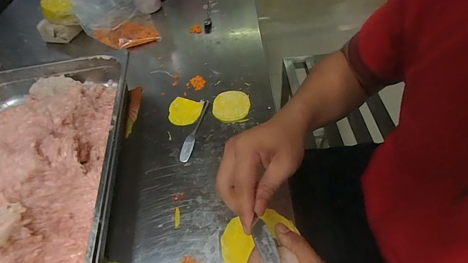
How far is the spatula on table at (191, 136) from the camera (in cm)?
48.3
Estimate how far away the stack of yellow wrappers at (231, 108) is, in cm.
51.4
